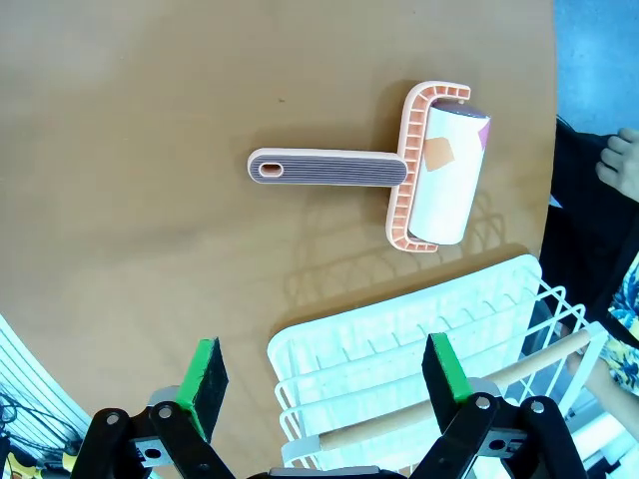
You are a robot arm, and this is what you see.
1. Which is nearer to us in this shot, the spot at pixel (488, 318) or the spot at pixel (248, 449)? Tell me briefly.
The closer one is the spot at pixel (488, 318).
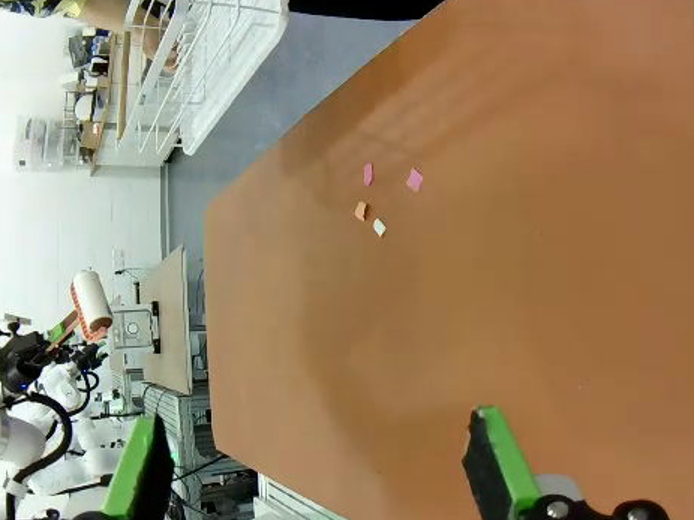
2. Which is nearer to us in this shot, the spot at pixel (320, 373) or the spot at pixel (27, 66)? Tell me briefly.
The closer one is the spot at pixel (320, 373).
